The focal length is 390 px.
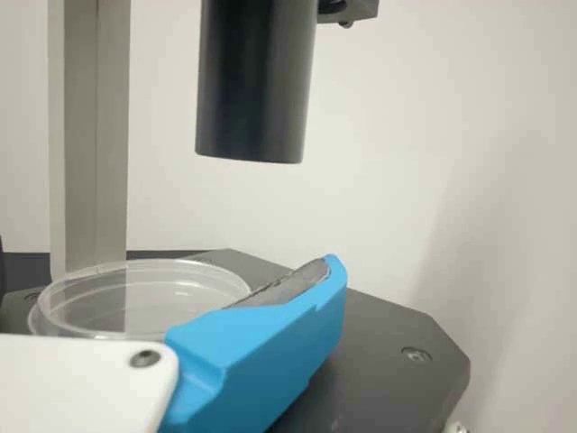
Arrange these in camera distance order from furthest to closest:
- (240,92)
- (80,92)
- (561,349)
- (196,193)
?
(196,193)
(561,349)
(80,92)
(240,92)

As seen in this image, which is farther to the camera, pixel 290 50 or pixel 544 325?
pixel 544 325

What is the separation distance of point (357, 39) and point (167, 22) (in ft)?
1.122

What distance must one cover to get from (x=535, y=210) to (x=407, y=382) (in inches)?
10.45

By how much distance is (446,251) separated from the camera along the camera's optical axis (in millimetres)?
374

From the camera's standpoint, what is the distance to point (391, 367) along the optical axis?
12.5 centimetres

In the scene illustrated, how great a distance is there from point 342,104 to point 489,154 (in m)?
0.156

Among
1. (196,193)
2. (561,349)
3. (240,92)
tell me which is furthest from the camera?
(196,193)

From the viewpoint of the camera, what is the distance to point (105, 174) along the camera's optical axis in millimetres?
252

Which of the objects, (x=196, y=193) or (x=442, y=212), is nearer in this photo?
(x=442, y=212)

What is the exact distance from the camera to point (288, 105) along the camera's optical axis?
0.136 m

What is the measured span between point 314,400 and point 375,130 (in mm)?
335

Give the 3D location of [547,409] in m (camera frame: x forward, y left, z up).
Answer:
(0.332, -0.217, -0.162)

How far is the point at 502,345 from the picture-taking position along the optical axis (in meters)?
0.353

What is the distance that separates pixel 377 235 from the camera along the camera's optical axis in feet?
1.357

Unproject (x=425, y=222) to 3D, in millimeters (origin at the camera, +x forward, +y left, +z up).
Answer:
(384, -132, -7)

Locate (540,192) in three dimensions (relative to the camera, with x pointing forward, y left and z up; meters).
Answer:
(0.317, -0.201, 0.018)

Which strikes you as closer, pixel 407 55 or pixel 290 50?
pixel 290 50

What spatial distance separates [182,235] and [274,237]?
0.602ft

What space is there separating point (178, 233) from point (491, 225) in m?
0.445

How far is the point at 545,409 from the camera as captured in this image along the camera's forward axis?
33.3 centimetres

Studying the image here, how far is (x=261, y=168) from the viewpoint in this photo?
510mm

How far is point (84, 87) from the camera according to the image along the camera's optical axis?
22.8 centimetres
